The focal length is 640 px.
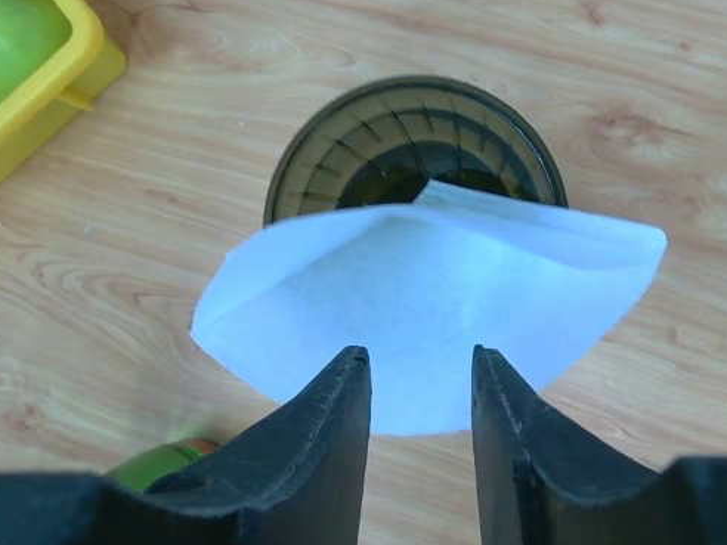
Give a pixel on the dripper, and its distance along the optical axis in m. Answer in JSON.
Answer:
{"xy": [414, 133], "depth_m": 0.228}

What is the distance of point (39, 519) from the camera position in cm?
3.4

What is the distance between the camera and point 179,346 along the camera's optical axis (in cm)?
42.1

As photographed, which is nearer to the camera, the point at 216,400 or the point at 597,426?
the point at 597,426

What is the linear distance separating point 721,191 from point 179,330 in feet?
1.128

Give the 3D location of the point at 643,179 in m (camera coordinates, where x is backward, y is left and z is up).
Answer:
(-0.360, -0.165, 0.055)

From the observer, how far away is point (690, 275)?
35.4 cm

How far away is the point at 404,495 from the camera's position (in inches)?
15.37

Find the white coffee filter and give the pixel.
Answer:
(429,296)

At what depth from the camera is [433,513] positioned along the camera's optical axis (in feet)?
1.268

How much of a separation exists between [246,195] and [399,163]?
0.198 m

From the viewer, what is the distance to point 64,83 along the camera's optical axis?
376 millimetres

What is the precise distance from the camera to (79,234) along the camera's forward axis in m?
0.435

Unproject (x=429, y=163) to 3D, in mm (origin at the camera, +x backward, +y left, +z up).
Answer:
(-234, -25, 40)

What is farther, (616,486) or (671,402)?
(671,402)

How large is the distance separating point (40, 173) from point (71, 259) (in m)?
0.061

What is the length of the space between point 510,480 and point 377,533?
347mm

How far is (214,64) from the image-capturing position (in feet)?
1.361

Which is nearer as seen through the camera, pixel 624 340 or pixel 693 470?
pixel 693 470
